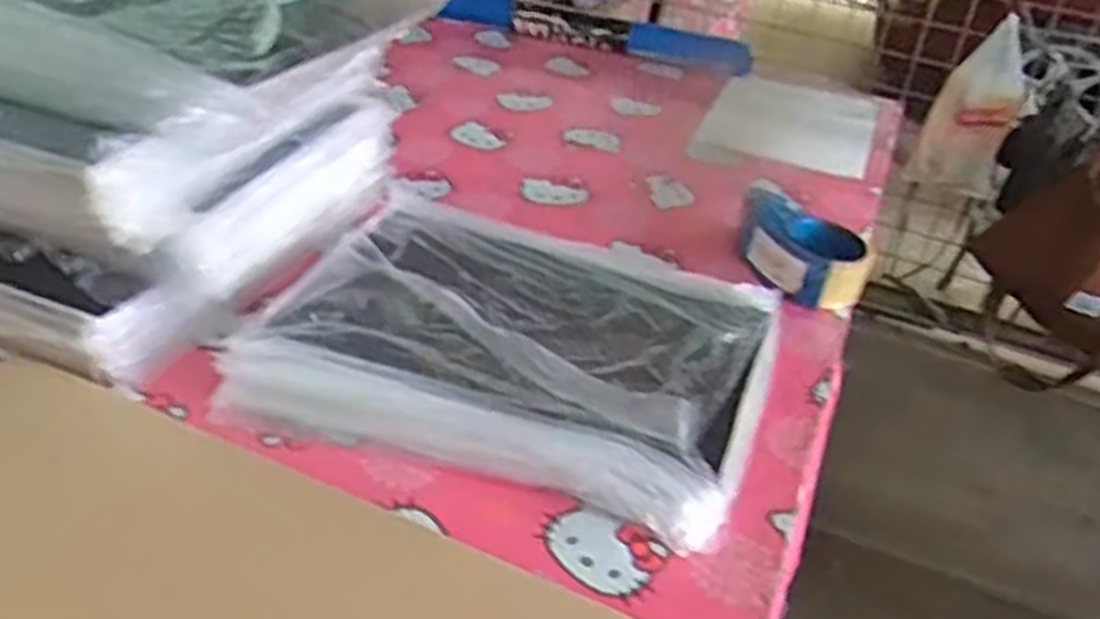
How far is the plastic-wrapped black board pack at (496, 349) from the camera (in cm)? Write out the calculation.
Opposite edges: (237, 331), (741, 480)
Physical span ≈ 43.9 cm
Apparent span = √((741 − 237)² + (480 − 331)²) = 526 px
Focal length ≈ 990 px
Depth = focal length × physical span / apparent span = 990 × 43.9 / 526 = 82.6 cm
